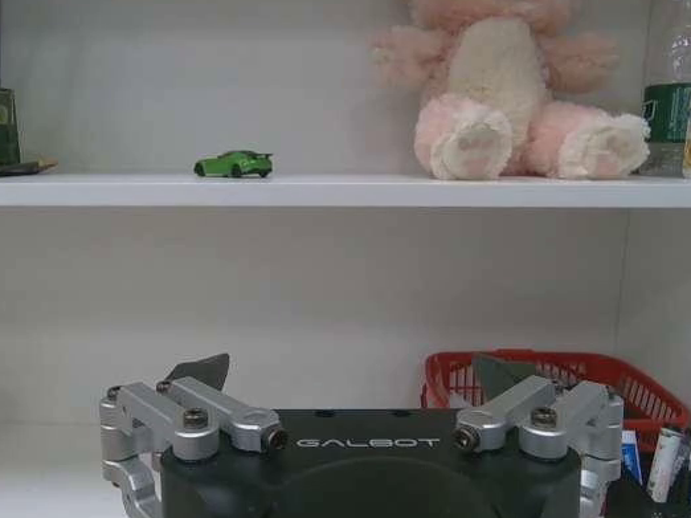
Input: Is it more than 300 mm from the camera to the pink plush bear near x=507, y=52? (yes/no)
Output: yes
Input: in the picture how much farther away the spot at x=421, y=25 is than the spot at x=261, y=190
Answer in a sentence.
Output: From the camera, the spot at x=421, y=25 is more distant than the spot at x=261, y=190 by 143 mm.
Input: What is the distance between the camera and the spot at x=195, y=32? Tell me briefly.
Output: The depth of the spot at x=195, y=32 is 601 mm.
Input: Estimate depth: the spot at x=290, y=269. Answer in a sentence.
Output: The spot at x=290, y=269 has a depth from the camera of 662 mm.
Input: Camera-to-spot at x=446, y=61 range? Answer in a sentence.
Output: From the look of it, the spot at x=446, y=61 is 515 mm from the camera.
